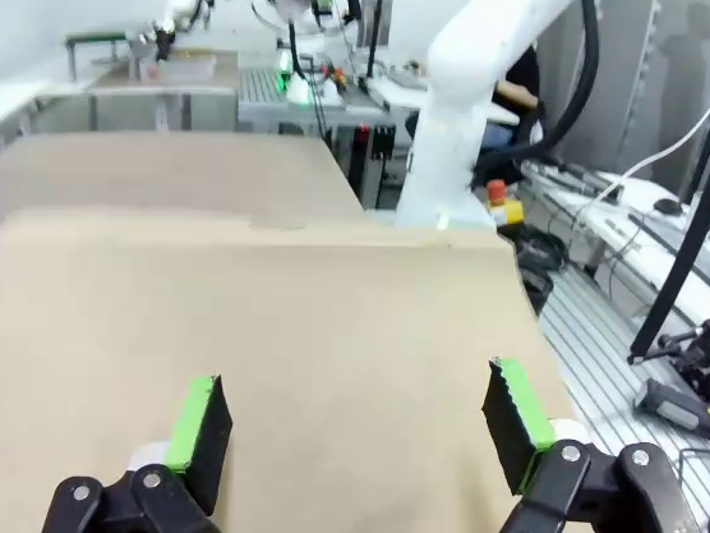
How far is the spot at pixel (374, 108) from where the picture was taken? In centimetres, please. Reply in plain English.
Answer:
The spot at pixel (374, 108) has a depth from the camera of 183.1 cm.
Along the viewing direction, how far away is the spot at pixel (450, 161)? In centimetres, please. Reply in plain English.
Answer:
From the lens, the spot at pixel (450, 161) is about 72.6 cm away.
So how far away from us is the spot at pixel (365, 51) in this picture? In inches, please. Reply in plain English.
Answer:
From the lens, the spot at pixel (365, 51) is about 88.3 in away.
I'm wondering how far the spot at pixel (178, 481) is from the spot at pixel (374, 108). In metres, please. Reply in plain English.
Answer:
The 3D distance between the spot at pixel (374, 108) and the spot at pixel (178, 481) comes to 1.882 m.
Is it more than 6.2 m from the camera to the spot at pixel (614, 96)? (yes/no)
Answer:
No.
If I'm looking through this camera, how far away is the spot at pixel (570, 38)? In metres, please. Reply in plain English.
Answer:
The estimated depth of the spot at pixel (570, 38) from the camera is 2.768 m.
